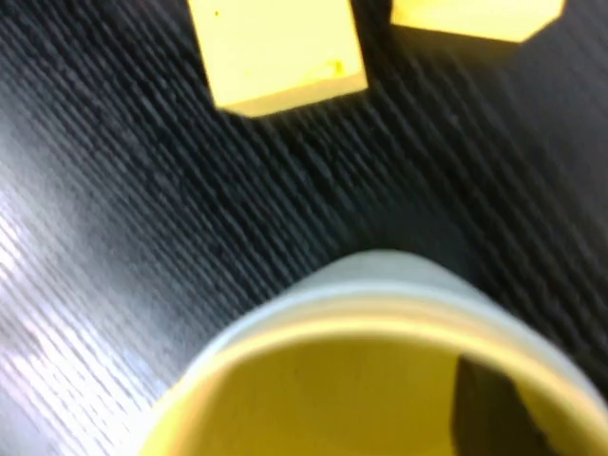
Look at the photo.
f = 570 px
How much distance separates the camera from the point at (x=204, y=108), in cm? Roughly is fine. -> The depth is 19 centimeters.
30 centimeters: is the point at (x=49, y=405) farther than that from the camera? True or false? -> False.
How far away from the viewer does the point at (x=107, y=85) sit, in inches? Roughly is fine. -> The depth is 7 inches.
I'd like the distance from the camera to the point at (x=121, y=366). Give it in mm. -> That's 205 millimeters.
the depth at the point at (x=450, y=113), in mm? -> The camera is 176 millimeters from the point at (x=450, y=113).
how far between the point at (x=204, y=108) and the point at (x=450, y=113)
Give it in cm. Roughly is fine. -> Roughly 8 centimeters in a straight line.
